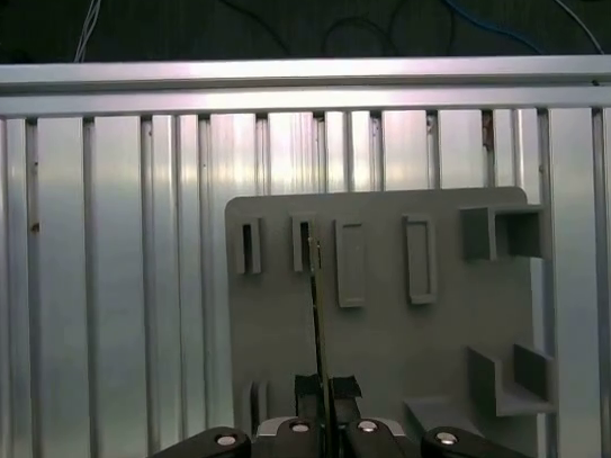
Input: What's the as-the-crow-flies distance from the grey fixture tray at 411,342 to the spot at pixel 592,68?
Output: 23.3 cm
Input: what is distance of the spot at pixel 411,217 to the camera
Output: 29.2 cm
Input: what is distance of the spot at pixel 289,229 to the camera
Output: 29.7 cm
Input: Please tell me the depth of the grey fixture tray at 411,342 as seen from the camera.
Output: 30.2 cm
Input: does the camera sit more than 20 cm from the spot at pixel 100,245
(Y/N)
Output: Y
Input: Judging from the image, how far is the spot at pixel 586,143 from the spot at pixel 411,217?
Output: 14.4 cm
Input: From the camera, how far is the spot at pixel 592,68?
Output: 31.5 cm
